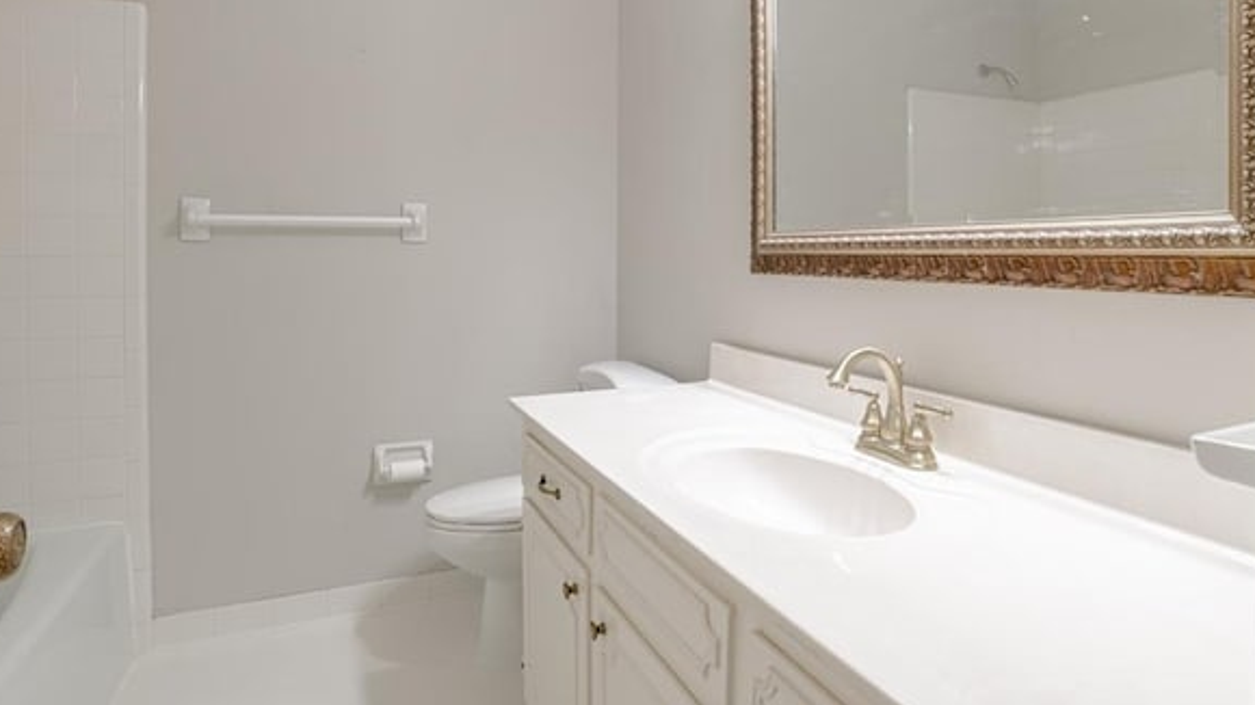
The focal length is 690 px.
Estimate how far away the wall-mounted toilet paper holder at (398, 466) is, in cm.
209.6
